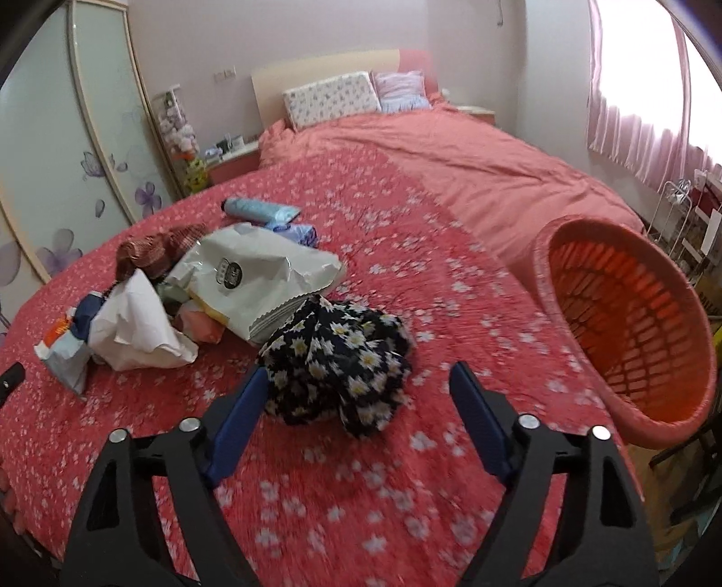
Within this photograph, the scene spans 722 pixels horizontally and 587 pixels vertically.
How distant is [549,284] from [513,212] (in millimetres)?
586

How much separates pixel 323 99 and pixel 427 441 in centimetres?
204.6

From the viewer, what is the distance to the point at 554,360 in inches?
5.35

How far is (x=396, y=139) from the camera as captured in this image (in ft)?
4.07

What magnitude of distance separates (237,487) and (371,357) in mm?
102

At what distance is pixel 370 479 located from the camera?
110mm

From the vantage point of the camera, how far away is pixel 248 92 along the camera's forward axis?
5.068ft

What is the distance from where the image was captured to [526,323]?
0.16 metres

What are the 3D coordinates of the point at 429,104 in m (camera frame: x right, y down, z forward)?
(0.526, -1.445, 1.720)

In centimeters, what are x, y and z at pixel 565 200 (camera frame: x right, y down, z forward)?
(67.0, -31.0, 69.4)

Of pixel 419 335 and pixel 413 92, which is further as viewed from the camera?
pixel 413 92

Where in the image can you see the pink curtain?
(632, 122)

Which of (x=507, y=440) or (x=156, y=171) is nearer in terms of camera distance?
(x=507, y=440)

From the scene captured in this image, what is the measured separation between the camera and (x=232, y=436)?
7.2 cm

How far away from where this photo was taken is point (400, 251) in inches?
8.62

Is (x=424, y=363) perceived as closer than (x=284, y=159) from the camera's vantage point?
Yes

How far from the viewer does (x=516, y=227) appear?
0.61 metres

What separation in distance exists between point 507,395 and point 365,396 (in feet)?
0.27
